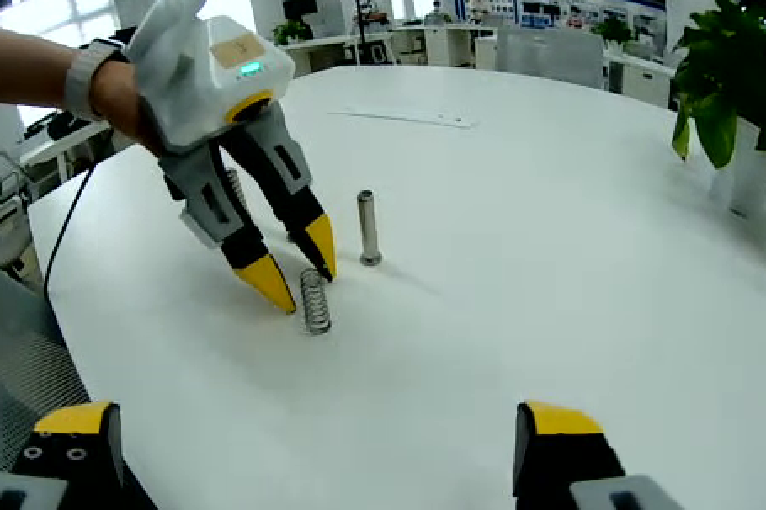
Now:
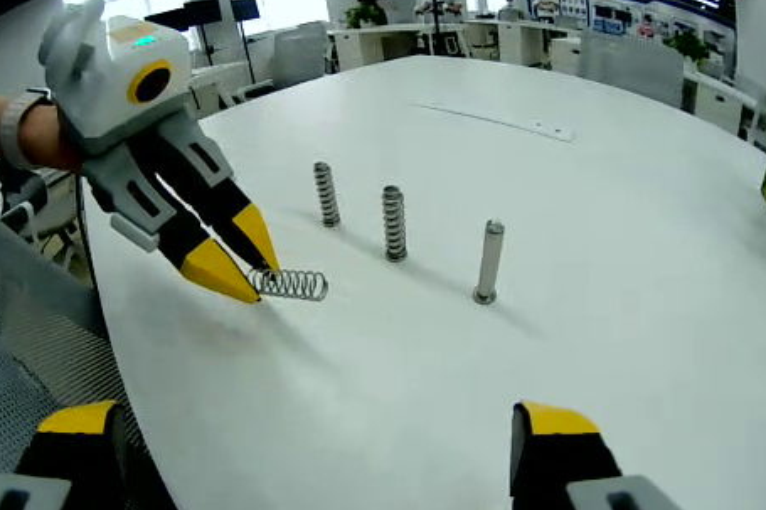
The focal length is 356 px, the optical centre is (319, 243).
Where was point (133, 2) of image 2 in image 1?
[68, 32]
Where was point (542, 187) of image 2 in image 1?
[442, 177]
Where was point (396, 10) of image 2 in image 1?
[322, 24]
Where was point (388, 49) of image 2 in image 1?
[314, 63]
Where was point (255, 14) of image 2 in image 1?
hidden
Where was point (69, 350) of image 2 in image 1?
[34, 363]
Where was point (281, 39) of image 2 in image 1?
hidden
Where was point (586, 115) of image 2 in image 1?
[496, 108]
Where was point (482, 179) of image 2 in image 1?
[385, 177]
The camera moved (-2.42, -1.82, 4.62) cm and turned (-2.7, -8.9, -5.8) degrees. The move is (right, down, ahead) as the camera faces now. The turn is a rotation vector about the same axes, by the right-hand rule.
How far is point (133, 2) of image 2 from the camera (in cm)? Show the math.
Match in image 1: (68, 32)
Lens distortion: too large to triangulate
Estimated depth ≈ 326.9 cm
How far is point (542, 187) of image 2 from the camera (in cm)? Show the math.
Match in image 1: (442, 177)
Lens distortion: too large to triangulate
Estimated depth ≈ 32.1 cm
